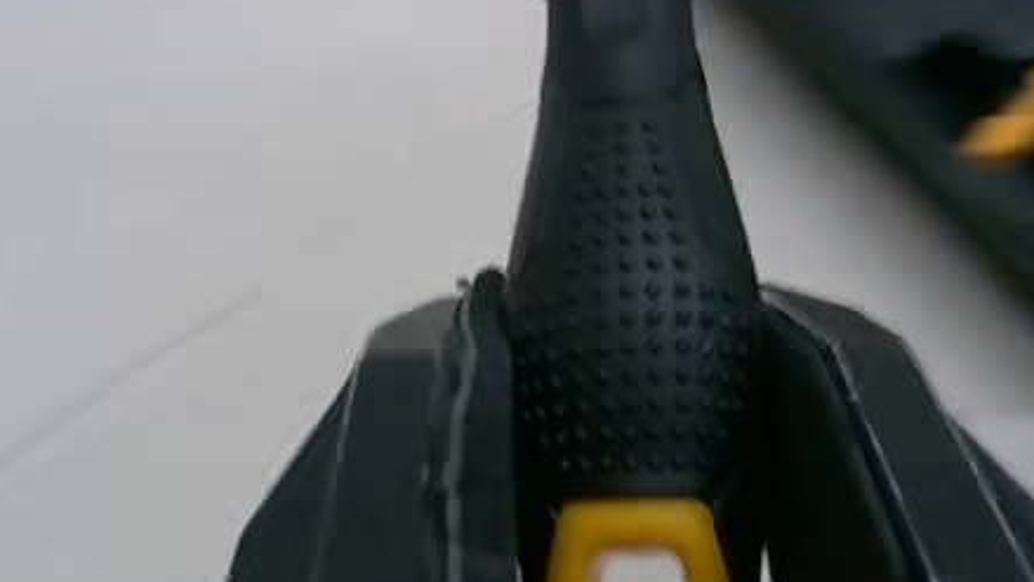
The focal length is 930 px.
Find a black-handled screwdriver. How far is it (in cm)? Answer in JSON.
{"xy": [632, 293], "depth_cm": 8.0}
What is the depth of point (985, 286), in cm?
23.4
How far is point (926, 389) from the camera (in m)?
0.068
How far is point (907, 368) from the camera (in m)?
0.069
